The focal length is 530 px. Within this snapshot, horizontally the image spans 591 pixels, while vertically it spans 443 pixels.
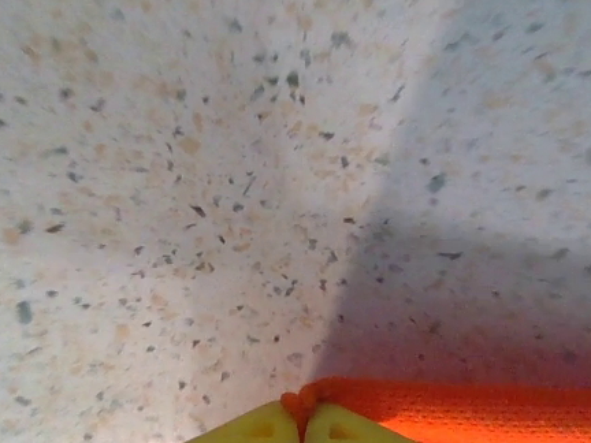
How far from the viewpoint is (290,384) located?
0.123 m

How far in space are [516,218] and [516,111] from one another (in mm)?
23

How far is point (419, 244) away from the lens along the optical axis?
116 mm

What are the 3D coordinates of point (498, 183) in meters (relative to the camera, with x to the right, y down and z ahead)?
(0.043, -0.008, 0.114)

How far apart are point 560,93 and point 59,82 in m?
0.103

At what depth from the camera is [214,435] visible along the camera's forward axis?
0.250 feet

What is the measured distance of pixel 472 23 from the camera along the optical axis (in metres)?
0.107

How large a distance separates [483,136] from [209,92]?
0.057 meters

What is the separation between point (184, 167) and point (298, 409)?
5.5 centimetres

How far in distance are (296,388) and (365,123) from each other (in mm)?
62

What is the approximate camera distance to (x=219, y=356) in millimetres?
121

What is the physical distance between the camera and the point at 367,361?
12.2 centimetres

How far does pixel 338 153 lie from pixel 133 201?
0.045 meters

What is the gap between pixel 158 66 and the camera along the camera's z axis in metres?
0.108

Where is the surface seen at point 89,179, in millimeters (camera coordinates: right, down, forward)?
(-43, -9, 112)

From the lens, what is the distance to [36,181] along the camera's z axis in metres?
0.112

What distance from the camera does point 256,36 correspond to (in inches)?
4.22

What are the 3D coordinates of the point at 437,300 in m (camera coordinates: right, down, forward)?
(0.032, 0.018, 0.119)
